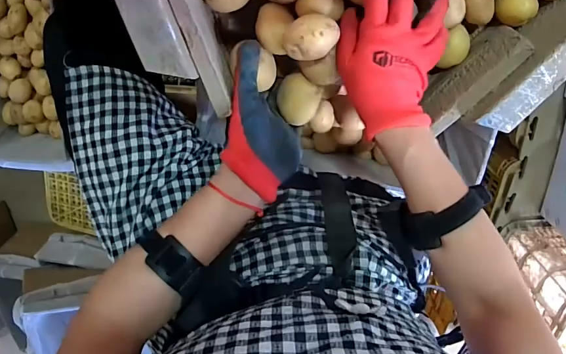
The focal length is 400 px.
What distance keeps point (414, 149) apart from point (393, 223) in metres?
0.087

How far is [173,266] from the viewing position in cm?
34.4

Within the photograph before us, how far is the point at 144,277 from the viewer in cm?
33.8

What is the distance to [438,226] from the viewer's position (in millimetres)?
342

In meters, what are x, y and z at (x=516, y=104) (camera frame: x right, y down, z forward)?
(0.226, -0.064, 0.338)

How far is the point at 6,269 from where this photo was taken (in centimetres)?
117.1

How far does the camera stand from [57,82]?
44.9 cm

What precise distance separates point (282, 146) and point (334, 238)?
0.110 m

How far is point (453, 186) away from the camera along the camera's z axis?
34.8 cm

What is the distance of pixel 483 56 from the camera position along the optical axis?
1.219ft

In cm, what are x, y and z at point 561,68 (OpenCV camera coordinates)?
(27.1, -9.6, 31.1)

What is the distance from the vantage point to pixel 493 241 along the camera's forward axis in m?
0.322

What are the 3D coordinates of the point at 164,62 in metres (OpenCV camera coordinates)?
(-0.100, -0.093, 0.316)

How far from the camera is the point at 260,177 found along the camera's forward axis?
377 mm

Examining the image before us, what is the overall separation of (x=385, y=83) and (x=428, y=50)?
0.055 m
